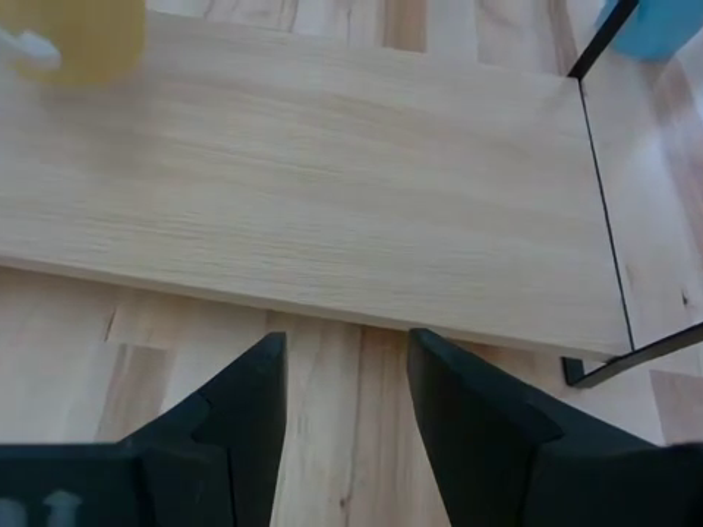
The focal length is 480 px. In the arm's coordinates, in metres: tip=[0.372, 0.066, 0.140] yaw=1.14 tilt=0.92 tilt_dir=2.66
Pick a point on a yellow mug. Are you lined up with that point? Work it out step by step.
Yellow mug: pixel (71, 41)
Going straight down, the gripper lands at: (304, 468)
Gap right in the image: about -0.112 m
Gap up in the image: about 0.153 m
Image right, in the arm's axes = (cos(yaw), sin(yaw)) = (cos(1.14), sin(1.14)) = (0.418, 0.909)
Image up, in the arm's axes = (-sin(yaw), cos(yaw)) = (-0.909, 0.418)
Move = gap right * image right + gap up * image up = -0.112 * (0.418, 0.909) + 0.153 * (-0.909, 0.418) = (-0.186, -0.038) m
New position = tip + move = (0.372, 0.066) + (-0.186, -0.038) = (0.186, 0.028) m
Length of the move = sqrt((-0.186)^2 + (-0.038)^2) = 0.190 m
Lined up (within 0.02 m)? 0.190 >= 0.02, so no
